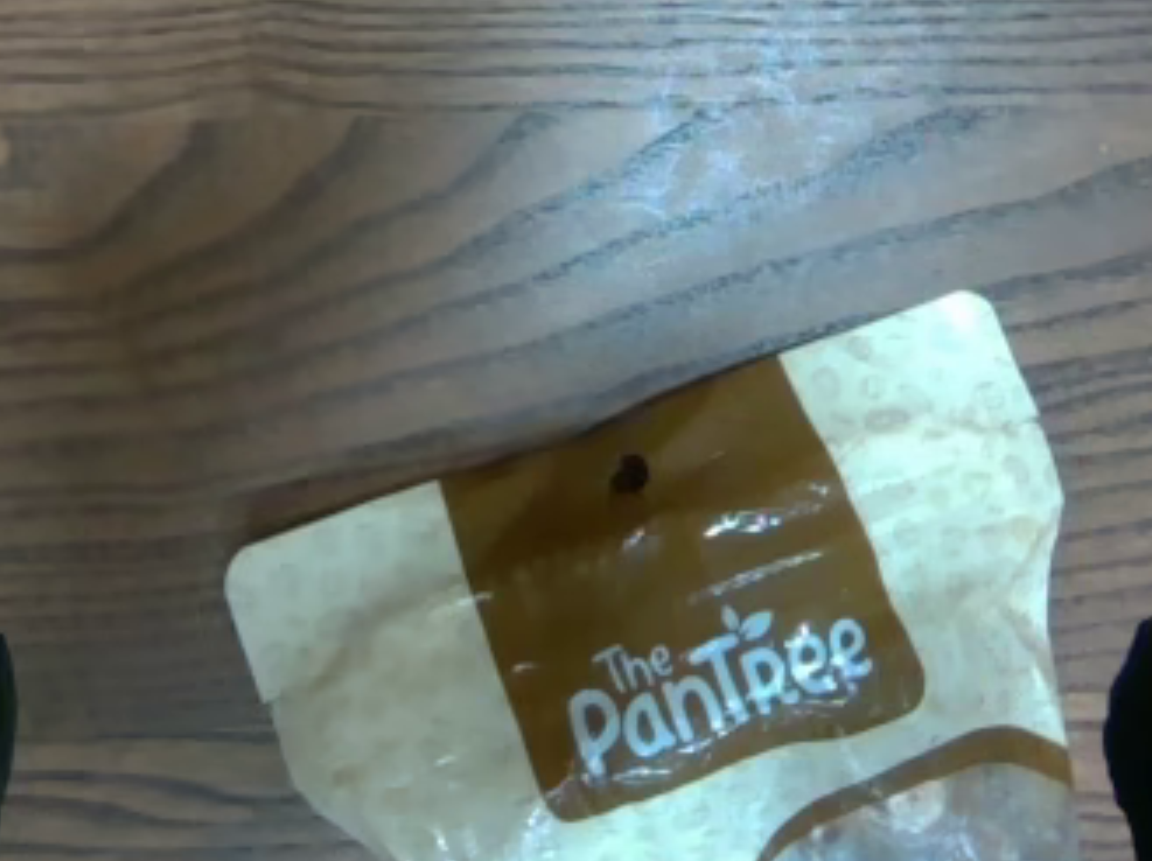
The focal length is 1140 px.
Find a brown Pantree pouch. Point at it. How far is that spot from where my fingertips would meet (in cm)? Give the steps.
Where the fingertips would meet: pixel (523, 675), depth ≈ 9.5 cm
Brown Pantree pouch: pixel (653, 666), depth ≈ 19.9 cm
Forward = object depth - fingertip depth = 19.9 - 9.5 = 10.4 cm
Right of the fingertips ≈ 2.2 cm
Down from the fingertips ≈ 3.5 cm
Total distance = √(forward² + right² + down²) = √(10.4² + 2.2² + 3.5²) = 11.2 cm
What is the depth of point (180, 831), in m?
0.23
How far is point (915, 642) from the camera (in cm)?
20.1
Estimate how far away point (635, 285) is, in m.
0.22
